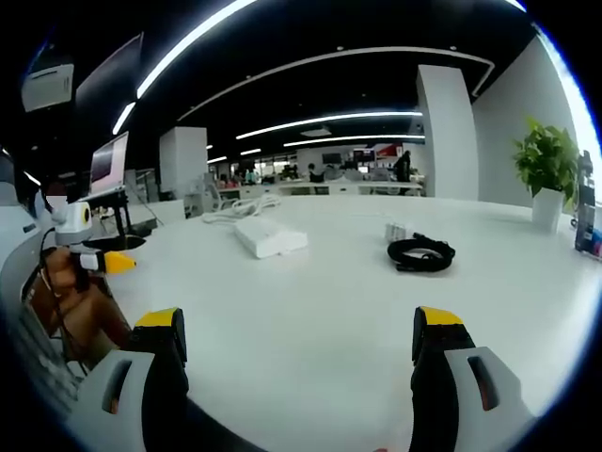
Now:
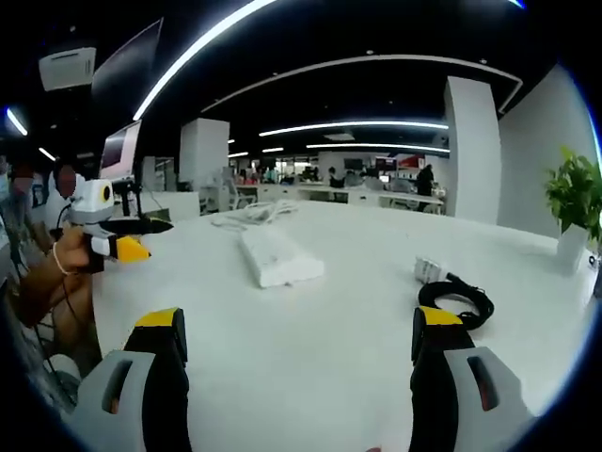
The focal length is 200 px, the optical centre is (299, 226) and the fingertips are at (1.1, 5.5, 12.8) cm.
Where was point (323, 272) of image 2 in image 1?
[308, 243]
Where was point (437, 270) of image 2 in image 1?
[403, 231]
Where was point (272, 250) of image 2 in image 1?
[263, 230]
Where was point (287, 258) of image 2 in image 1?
[277, 233]
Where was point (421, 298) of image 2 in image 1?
[391, 254]
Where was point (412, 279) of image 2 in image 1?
[385, 242]
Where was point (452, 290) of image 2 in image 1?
[418, 245]
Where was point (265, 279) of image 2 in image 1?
[260, 251]
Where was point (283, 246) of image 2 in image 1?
[272, 227]
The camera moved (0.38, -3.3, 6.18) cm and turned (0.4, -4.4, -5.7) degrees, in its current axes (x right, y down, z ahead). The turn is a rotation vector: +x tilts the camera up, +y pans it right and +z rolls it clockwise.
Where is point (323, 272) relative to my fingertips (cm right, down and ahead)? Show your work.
Same point in image 1: (308, 243)
Lens distortion: small
Corrected for the turn = (308, 243) rotated by (-0.4, 4.4, 5.7) degrees = (322, 246)
Parallax in y = 246 - 272 = -26 px
Pixels from centre = 246 - 226 = 20 px
Depth = (focal length · move down - pixels from centre · move ahead) / parallax = (200 · (-3.3) - 20 · 6.18) / (-26) = (-660 - 123.6) / (-26) = -783.6 / (-26) = 30.1 cm
Right of the camera ≈ 3.7 cm
Down from the camera ≈ 7.1 cm
From the fingertips = (right, down, depth) - fingertips = (3.7, 7.1, 30.1) - (1.1, 5.5, 12.8) = (2.6, 1.6, 17.3) cm
Would the fingertips close on that exact spot? no
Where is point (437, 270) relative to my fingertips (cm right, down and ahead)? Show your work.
Same point in image 1: (403, 231)
Lens distortion: too large to triangulate
Depth by eye ≈ 22.0 cm
Right of the camera ≈ 18.9 cm
Down from the camera ≈ 6.0 cm
From the fingertips = (right, down, depth) - fingertips = (18.9, 6.0, 22.0) - (1.1, 5.5, 12.8) = (17.8, 0.5, 9.2) cm
Would the fingertips close on that exact spot? no
